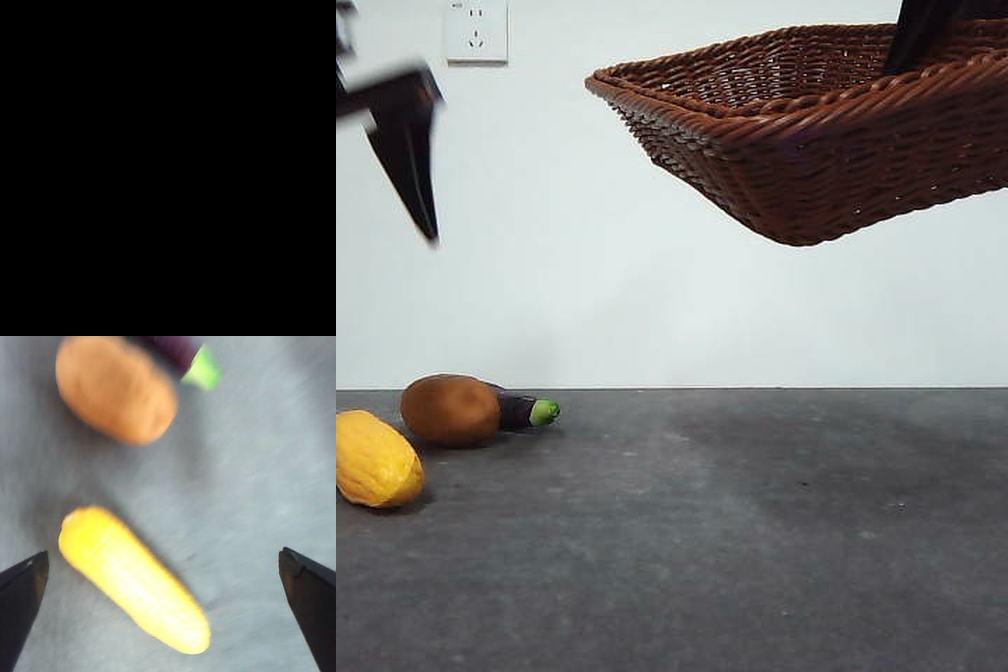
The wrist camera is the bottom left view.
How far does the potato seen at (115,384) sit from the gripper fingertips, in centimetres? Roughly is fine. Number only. 16
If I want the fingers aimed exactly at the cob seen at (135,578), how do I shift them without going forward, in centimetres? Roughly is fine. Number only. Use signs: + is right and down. (-2, +7)
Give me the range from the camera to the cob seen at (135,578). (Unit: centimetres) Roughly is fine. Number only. 24
